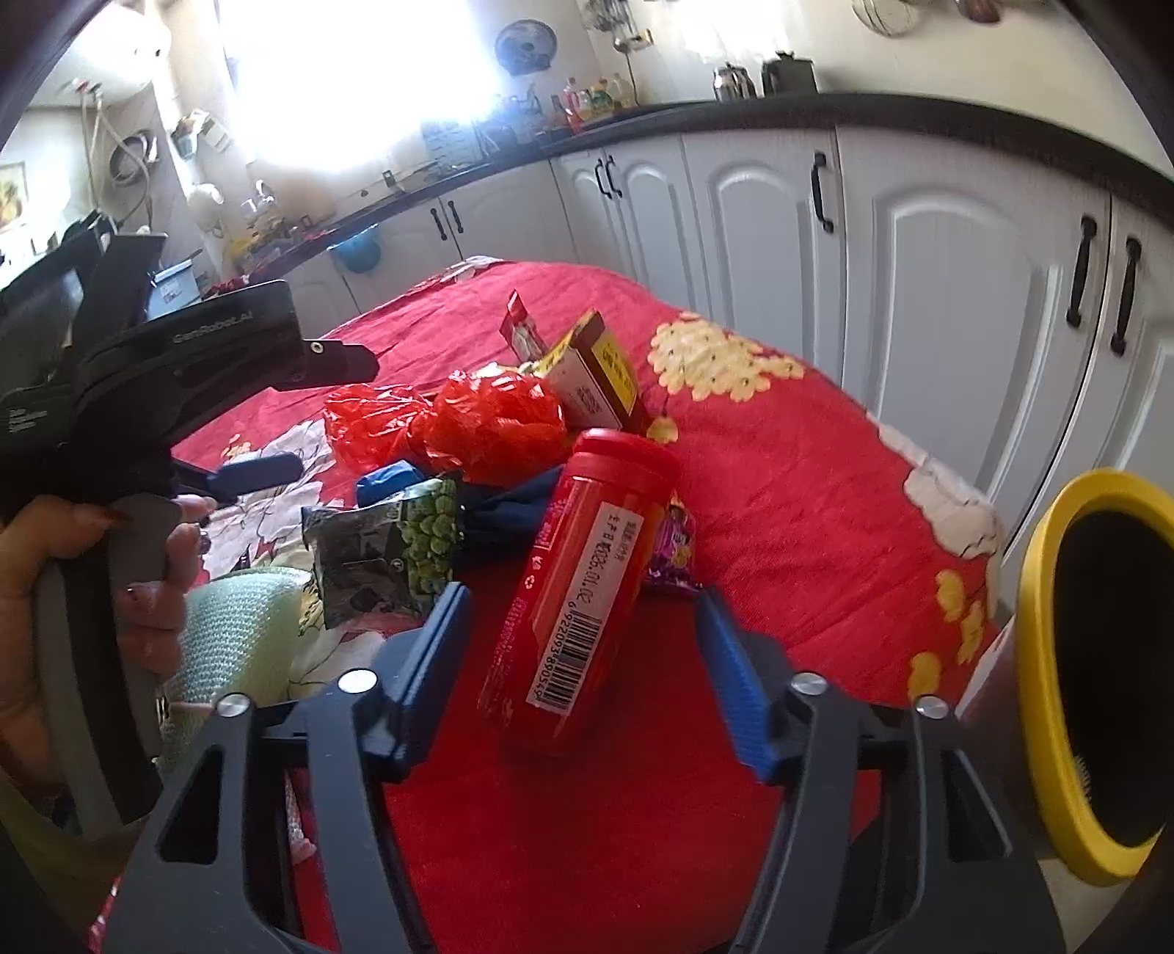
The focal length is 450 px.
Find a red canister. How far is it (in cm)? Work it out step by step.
Position in the image: (569, 614)
Edge pixels: (524, 569), (631, 608)
Apparent size = sqrt((631 - 524)^2 + (608 - 569)^2) = 114 px
True size: about 3.1 cm
Distance = focal length * true size / apparent size = 450 * 3.1 / 114 = 12.2 cm
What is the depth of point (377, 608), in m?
0.15
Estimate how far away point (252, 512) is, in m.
0.25
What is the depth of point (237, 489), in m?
0.18
